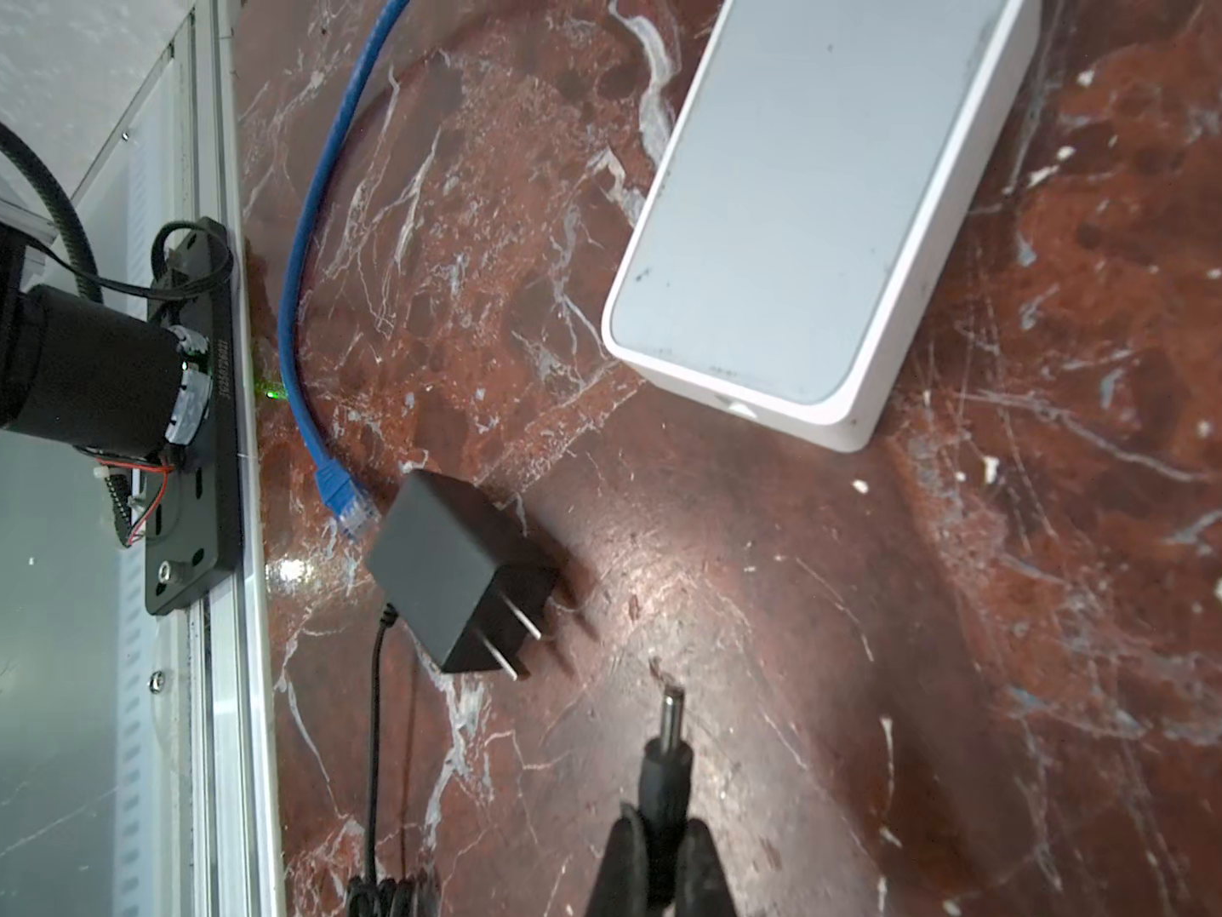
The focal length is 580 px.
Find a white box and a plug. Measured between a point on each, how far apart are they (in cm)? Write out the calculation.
White box: pixel (846, 108), depth ≈ 12.3 cm
Plug: pixel (465, 580), depth ≈ 15.3 cm
Offset in the image plane ≈ 13.4 cm
Depth offset = 15.3 − 12.3 = 3.0 cm
Straight-line distance = √(offset in the image plane² + depth offset²) = √(13.4² + 3.0²) = 13.7 cm
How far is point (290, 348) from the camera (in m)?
0.266
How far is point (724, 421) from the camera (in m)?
0.152
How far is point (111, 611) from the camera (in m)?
0.320
